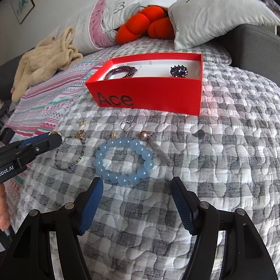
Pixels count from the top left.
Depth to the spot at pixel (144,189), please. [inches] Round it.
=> That's 5 inches.
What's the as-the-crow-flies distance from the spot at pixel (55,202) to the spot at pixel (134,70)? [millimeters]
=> They're about 241 millimeters apart.
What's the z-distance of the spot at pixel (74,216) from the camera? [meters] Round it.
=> Maybe 0.07 meters.
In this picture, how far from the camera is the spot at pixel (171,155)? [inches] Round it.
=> The camera is 6 inches from the spot at pixel (171,155).
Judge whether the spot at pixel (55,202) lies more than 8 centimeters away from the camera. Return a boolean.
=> true
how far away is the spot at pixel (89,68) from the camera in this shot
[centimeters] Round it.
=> It's about 53 centimeters away.
